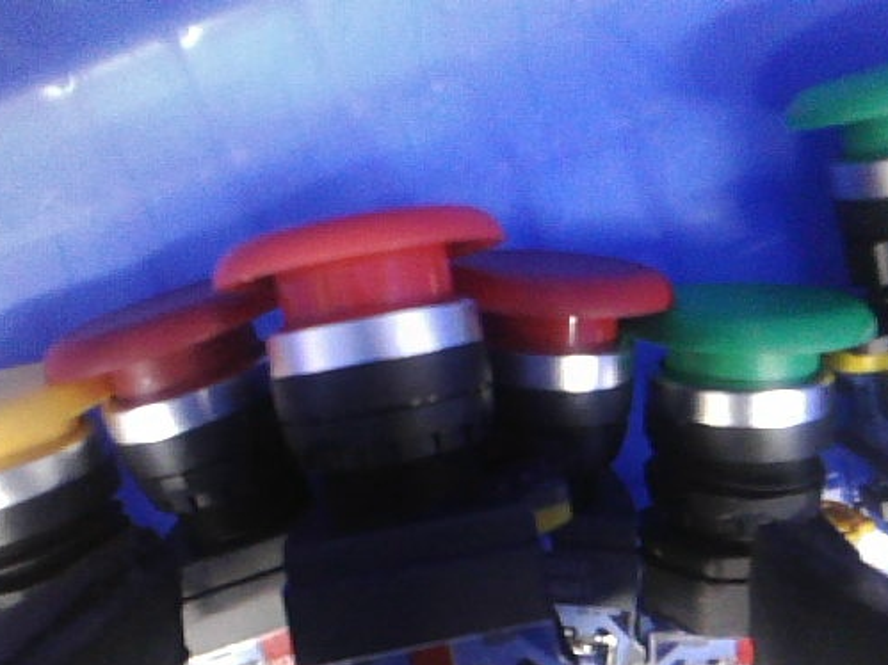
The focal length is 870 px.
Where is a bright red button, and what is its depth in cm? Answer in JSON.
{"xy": [168, 345], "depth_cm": 12.5}
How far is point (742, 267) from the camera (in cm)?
16.0
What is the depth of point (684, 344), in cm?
13.2
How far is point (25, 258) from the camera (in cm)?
15.4
